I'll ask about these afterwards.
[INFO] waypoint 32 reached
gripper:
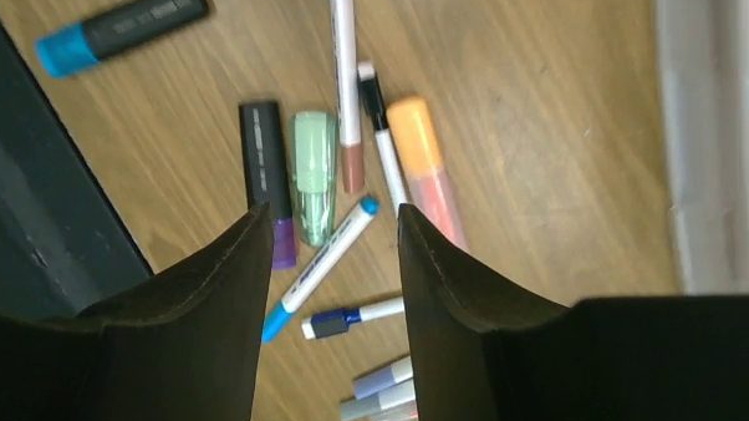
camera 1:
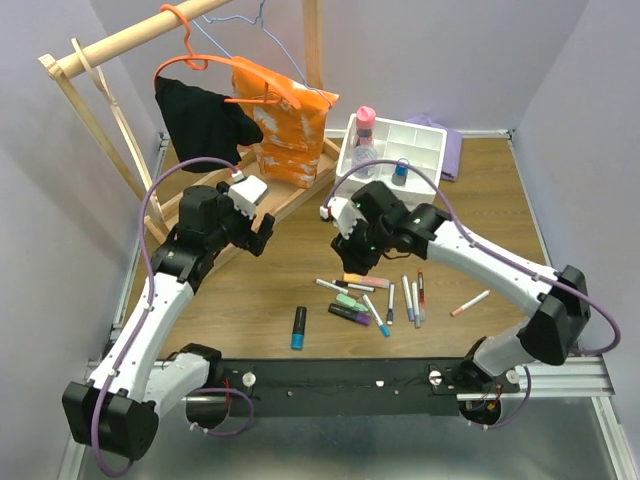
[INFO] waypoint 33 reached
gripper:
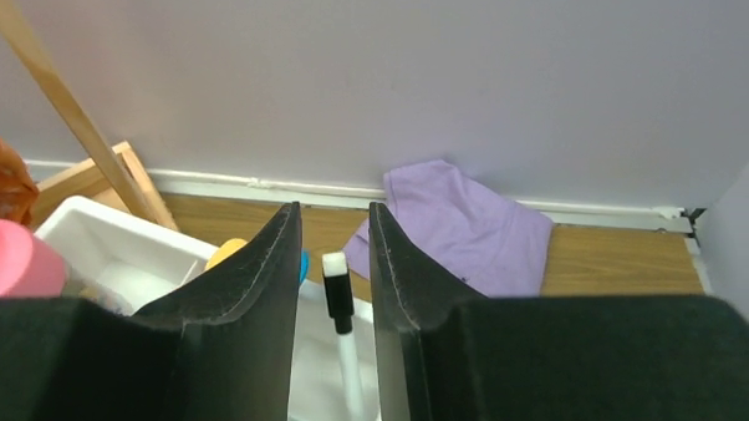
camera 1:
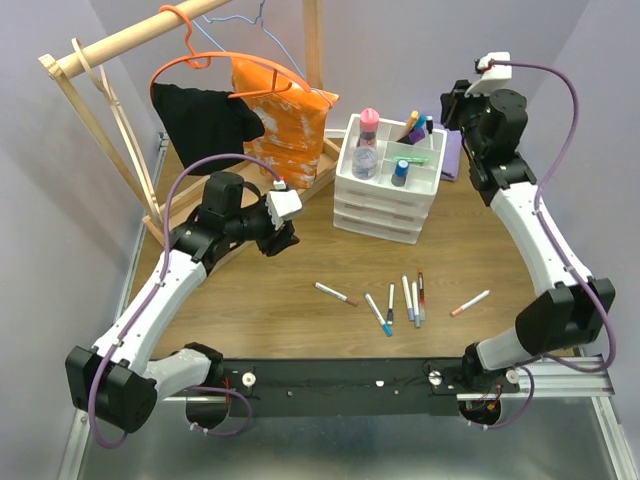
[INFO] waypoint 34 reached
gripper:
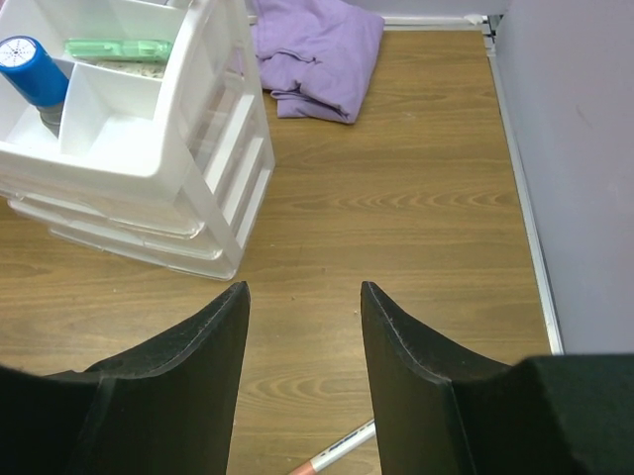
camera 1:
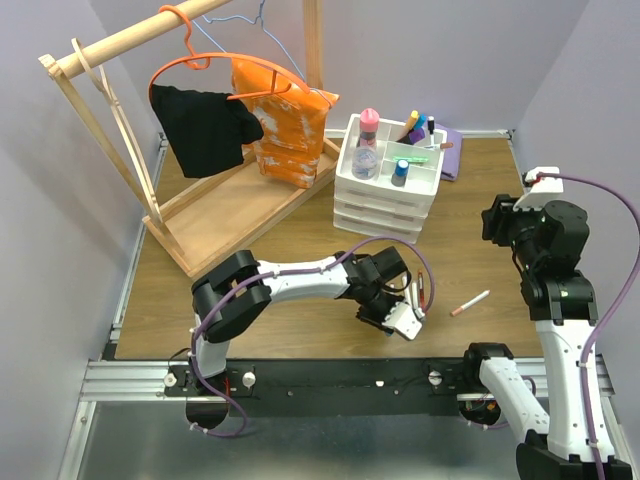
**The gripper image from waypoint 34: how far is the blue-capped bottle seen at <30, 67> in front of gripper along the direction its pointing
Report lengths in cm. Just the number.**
13.6

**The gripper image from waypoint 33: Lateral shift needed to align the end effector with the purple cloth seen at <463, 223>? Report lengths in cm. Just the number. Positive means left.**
-12.8

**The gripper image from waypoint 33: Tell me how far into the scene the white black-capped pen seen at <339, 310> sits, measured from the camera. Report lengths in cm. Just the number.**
23.8

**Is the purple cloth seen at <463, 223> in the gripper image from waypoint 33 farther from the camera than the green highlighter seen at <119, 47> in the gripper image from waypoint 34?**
yes

